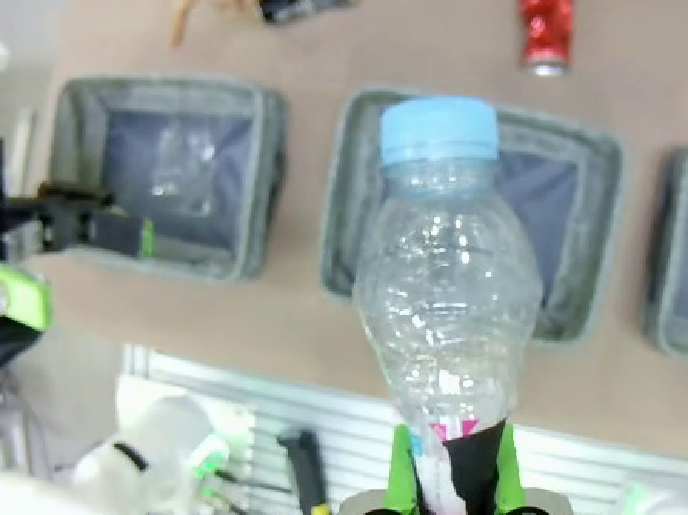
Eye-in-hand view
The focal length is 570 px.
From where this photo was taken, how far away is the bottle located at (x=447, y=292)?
It's roughly 0.129 metres from the lens.
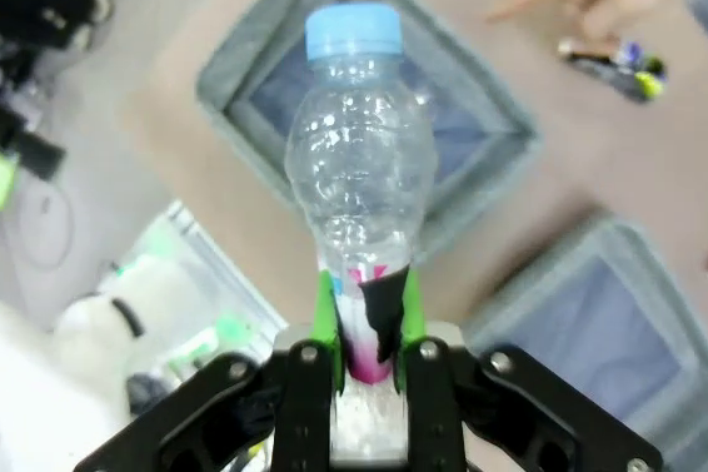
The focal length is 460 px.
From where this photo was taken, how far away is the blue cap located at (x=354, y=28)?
It's roughly 0.133 metres from the lens.
